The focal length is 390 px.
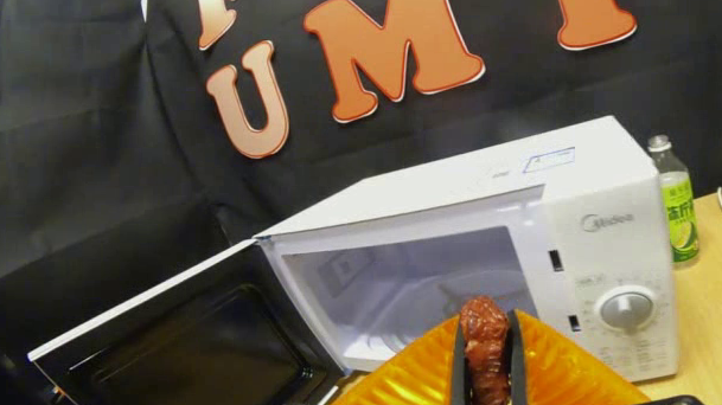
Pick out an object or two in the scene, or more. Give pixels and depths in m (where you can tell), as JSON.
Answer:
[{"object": "food", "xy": [486, 364], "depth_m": 0.112}, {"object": "microwave", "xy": [480, 245]}]

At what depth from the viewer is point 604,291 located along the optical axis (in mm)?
226

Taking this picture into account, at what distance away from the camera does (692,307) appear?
0.299 m

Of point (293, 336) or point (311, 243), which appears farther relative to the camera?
point (293, 336)

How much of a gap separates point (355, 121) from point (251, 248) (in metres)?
0.466

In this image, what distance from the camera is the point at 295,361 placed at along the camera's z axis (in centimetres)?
44.1

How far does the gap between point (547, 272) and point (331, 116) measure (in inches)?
25.63

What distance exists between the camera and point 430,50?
0.659 metres

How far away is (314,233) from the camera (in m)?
0.382

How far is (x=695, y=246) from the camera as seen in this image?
0.356 m

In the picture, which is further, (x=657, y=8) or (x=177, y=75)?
(x=177, y=75)

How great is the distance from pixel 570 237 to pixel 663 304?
0.105 metres

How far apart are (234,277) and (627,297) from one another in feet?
1.255

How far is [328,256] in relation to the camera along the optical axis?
0.527 m

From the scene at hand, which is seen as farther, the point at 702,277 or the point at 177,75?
the point at 177,75

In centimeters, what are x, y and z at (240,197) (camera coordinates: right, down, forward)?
(-33.2, -0.5, 98.2)

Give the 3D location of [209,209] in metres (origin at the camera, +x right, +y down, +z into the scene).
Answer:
(-0.429, 0.035, 0.985)

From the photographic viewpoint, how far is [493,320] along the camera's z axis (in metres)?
0.127
